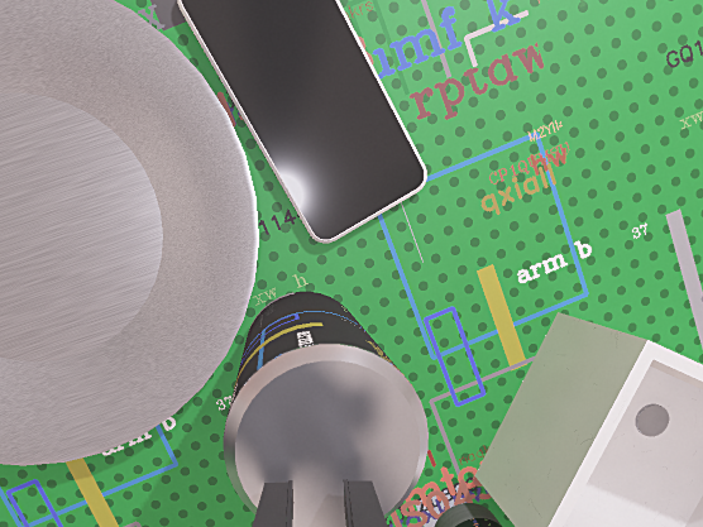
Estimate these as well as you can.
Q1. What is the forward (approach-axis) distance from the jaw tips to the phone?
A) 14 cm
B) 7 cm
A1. A)

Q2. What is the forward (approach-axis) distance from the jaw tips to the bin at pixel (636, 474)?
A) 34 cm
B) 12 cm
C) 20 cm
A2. B)

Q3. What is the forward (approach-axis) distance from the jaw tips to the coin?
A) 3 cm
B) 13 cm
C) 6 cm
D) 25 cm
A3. B)

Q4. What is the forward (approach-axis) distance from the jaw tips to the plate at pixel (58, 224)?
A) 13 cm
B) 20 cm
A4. A)

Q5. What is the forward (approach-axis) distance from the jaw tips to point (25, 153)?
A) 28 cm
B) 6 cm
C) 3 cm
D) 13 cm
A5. D)

